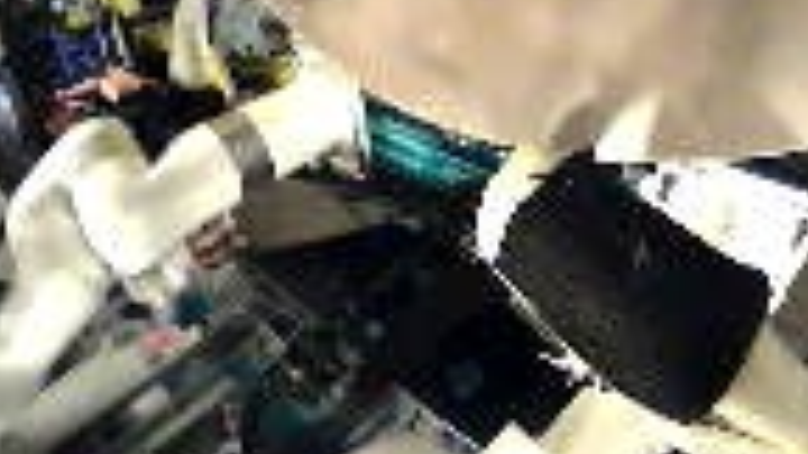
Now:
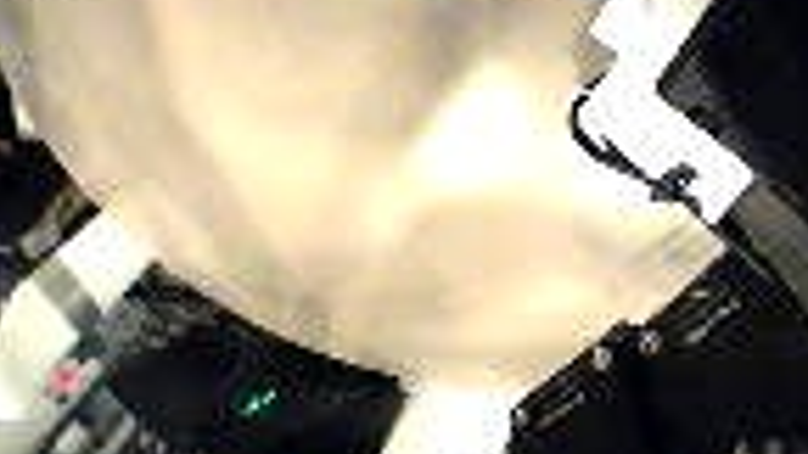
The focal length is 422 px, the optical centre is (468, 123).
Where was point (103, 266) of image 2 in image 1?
[295, 126]
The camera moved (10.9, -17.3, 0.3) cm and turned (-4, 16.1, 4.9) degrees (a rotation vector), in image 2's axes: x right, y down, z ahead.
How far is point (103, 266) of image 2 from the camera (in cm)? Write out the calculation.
Same point in image 1: (295, 126)
Lens distortion: too large to triangulate
Estimated depth ≈ 38.6 cm
